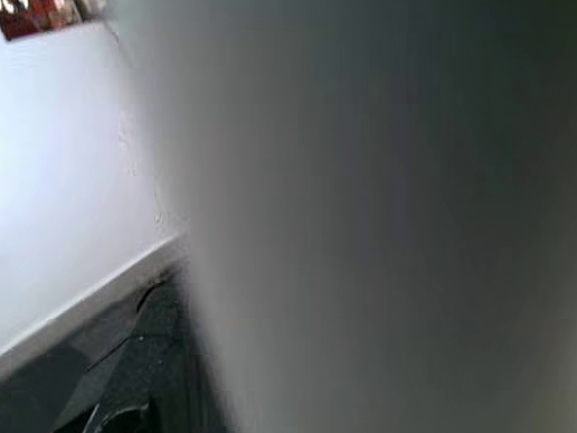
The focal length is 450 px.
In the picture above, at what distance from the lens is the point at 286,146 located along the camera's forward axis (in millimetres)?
61

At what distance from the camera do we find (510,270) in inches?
2.50

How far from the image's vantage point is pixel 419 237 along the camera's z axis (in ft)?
0.202

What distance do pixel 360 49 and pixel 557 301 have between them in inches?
1.82

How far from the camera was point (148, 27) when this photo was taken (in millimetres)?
61

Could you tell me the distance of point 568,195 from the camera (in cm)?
6.0

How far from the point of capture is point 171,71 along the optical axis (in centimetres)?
6.5

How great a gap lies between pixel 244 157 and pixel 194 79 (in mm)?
13

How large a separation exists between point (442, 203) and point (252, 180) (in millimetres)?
26

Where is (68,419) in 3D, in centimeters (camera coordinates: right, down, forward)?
(-3.0, 2.8, 6.2)

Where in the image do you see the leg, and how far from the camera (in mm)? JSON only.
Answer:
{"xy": [387, 231], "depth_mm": 62}

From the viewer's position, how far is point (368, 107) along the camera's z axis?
0.056m

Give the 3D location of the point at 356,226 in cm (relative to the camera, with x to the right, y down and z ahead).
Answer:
(0.9, 0.1, 6.2)

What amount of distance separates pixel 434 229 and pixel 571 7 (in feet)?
0.099

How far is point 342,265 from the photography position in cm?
6.5
